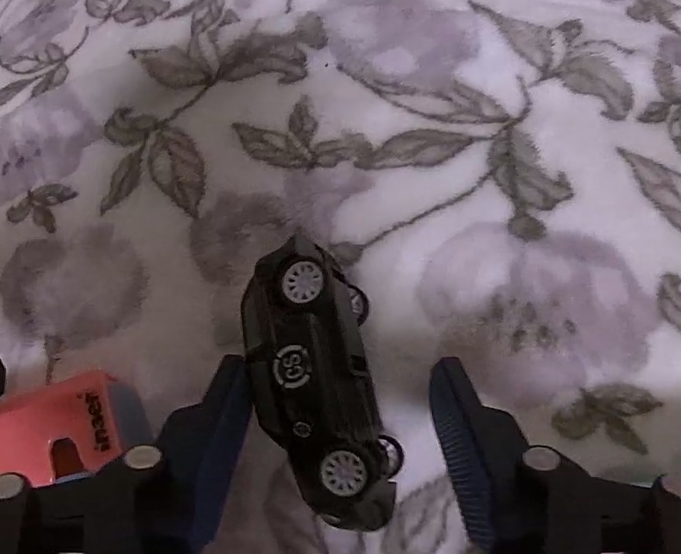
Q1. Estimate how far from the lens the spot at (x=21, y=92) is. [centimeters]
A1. 18.7

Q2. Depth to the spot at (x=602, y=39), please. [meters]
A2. 0.167

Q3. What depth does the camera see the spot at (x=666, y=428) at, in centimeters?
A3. 11.9

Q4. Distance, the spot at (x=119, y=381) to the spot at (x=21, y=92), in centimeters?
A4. 16.7

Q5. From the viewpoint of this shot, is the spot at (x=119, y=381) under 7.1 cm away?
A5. nope

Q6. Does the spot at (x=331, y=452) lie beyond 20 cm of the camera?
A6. nope

